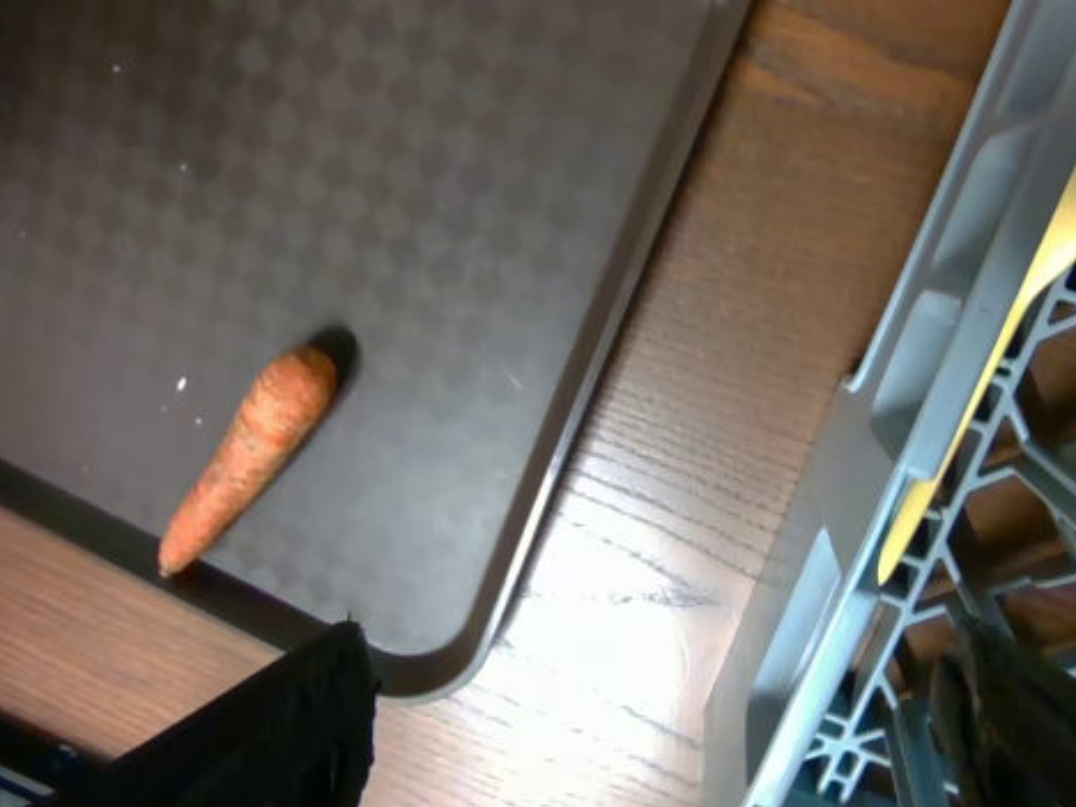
(1) In an unaltered print of this photo, which half, left or right, should you tell a friend to check for the part of the grey rack at x=785, y=769?
A: right
B: left
Solution: A: right
(2) After spinning the image half a turn, is the orange carrot on the right-hand side?
A: no
B: yes
Solution: B: yes
(3) Which side of the image has the orange carrot in it, left or right?
A: left
B: right
Solution: A: left
